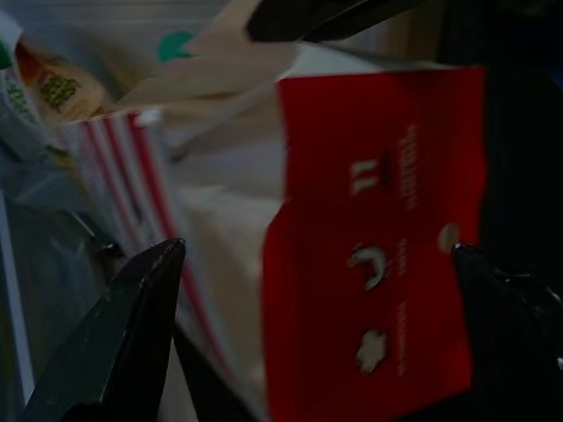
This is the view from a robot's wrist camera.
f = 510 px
<question>Compute the depth of pixel column 483, row 333 in camera coordinates. A rough figure will do.</question>
<answer>10 centimetres.</answer>
<question>Tell me the distance from the camera to pixel column 390, row 277. A rough figure will do.</question>
<answer>14 centimetres.</answer>
<question>Checking: how far is pixel column 119, row 331 from my camera right now? A rough figure will do.</question>
<answer>8 centimetres.</answer>
<question>Looking at this photo, what's the depth of pixel column 364, row 149? A rough figure will do.</question>
<answer>13 centimetres.</answer>
<question>How far does pixel column 552, row 327 lie from the point of view of this shot? A rough figure will do.</question>
<answer>8 centimetres.</answer>
<question>How far into the scene is pixel column 142, row 297, counting from the camera? A rough figure will do.</question>
<answer>8 centimetres.</answer>
<question>Camera-to-pixel column 484, row 297 range? A rough figure will do.</question>
<answer>10 centimetres.</answer>
<question>What's the length of the vector from pixel column 119, row 331 to pixel column 484, row 297? A rough figure will do.</question>
<answer>7 centimetres.</answer>
